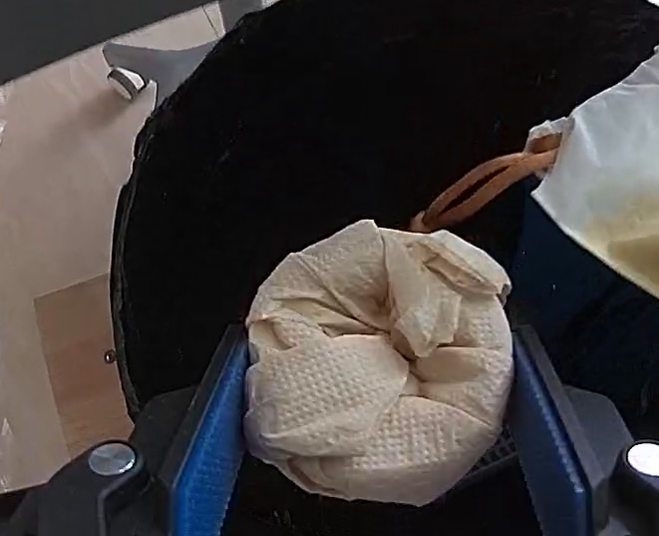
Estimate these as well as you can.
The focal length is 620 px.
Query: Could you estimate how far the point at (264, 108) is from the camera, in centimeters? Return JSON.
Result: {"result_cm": 20.6}
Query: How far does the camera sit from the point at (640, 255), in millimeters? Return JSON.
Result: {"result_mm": 110}
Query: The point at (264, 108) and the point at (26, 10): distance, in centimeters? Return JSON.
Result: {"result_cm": 11.7}
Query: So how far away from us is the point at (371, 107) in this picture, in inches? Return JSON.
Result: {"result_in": 8.8}
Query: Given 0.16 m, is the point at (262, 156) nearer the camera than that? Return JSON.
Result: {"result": false}
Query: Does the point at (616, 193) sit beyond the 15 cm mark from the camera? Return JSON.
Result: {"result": false}
